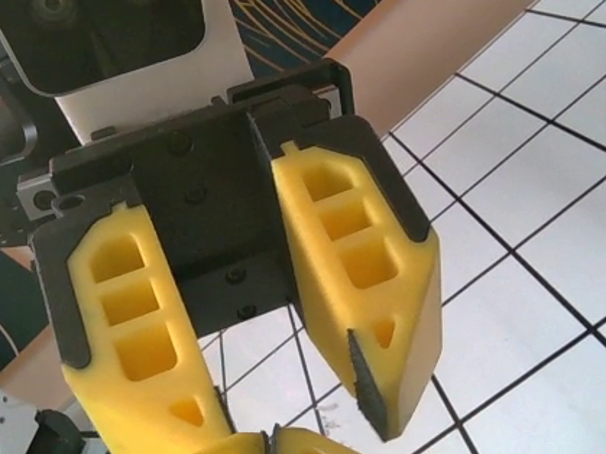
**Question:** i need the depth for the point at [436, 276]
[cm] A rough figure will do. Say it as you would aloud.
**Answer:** twelve centimetres

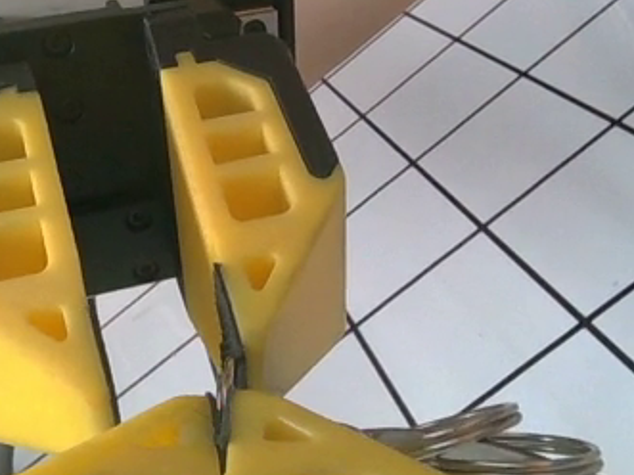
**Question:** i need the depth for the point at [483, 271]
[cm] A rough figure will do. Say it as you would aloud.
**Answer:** forty-six centimetres

